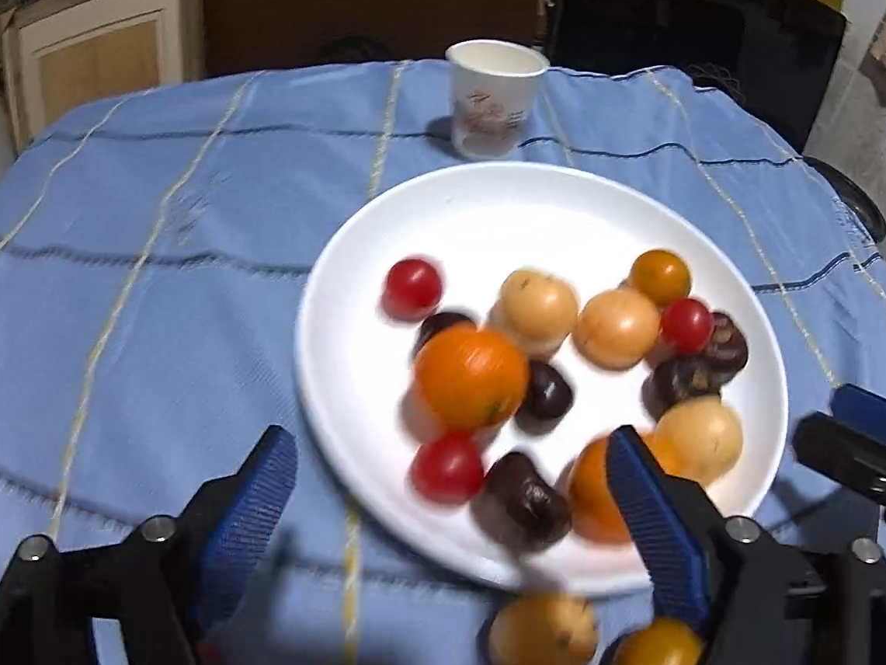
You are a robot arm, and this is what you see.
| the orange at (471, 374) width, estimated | 41 mm |
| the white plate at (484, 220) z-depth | 300 mm |
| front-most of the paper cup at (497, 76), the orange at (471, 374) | the orange |
